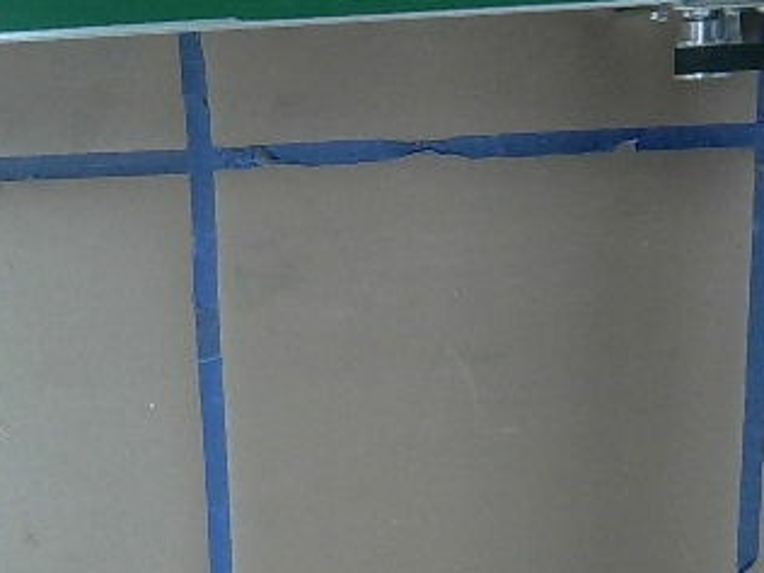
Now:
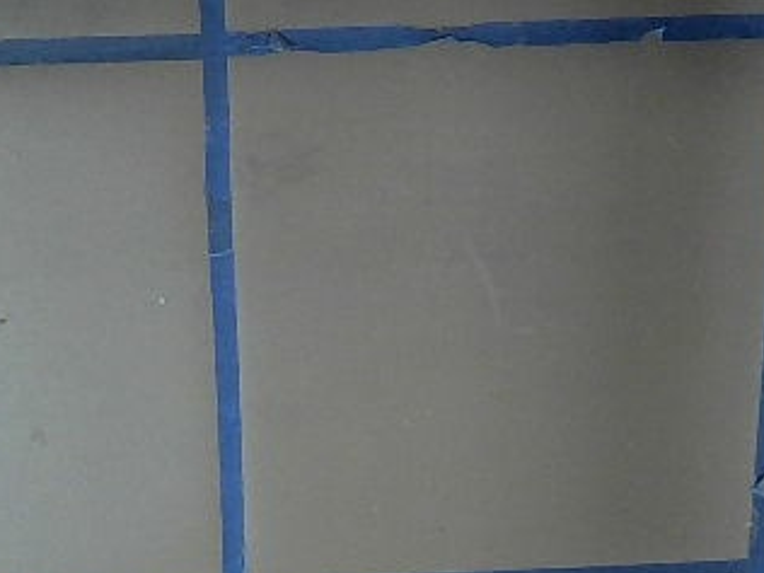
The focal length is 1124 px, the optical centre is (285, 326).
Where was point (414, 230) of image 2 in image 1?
[398, 335]
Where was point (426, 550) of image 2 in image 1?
out of view
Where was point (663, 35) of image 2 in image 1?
[637, 145]
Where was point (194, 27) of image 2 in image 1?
[181, 144]
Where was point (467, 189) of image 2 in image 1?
[449, 295]
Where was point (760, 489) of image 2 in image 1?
out of view
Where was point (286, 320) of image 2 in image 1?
[273, 422]
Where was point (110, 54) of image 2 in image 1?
[99, 169]
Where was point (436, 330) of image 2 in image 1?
[421, 430]
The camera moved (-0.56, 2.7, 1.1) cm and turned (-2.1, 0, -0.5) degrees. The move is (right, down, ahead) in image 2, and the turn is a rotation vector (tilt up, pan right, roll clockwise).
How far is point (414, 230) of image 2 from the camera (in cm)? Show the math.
Match in image 1: (398, 335)
Lens distortion: small
With the camera's turn undone = (398, 335) rotated by (2.1, 0, 0.5) degrees = (398, 295)
Shift in y = 295 − 230 = 65 px
Pixels from centre = 295 − 326 = -31 px
Depth = (focal length × move down − pixels from centre × move ahead) / shift = (1124 × 2.7 − (-31) × 1.1) / 65 = (3034.8 − (-34.1)) / 65 = 3068.9 / 65 = 47.2 cm
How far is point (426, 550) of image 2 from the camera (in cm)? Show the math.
Match in image 1: out of view, so can't triangulate
Estimated depth ≈ 50.9 cm
